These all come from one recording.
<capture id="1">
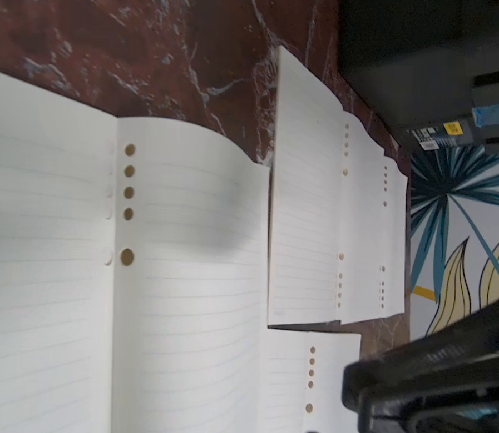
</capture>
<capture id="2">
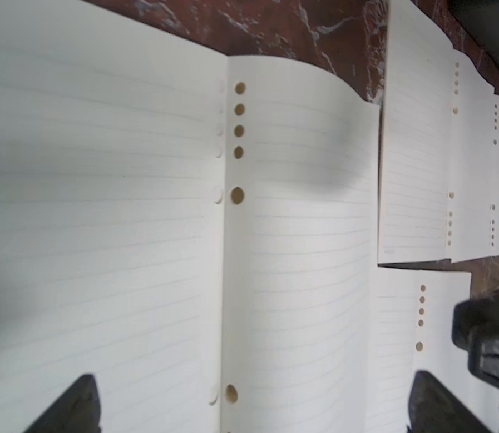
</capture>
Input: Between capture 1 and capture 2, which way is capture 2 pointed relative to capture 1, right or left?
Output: left
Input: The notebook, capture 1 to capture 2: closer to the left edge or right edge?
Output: right edge
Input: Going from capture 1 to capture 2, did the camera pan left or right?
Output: left
